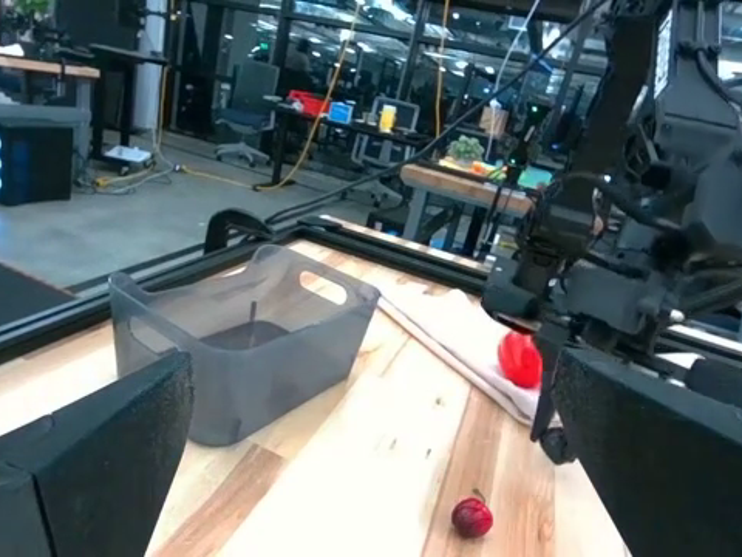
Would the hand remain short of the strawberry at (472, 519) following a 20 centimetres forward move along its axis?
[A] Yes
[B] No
B

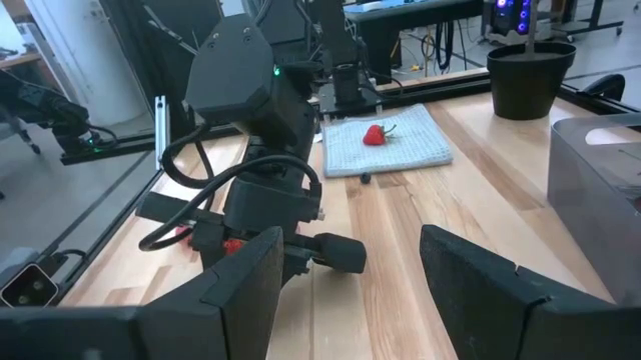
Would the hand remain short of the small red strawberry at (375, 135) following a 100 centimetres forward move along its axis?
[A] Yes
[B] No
B

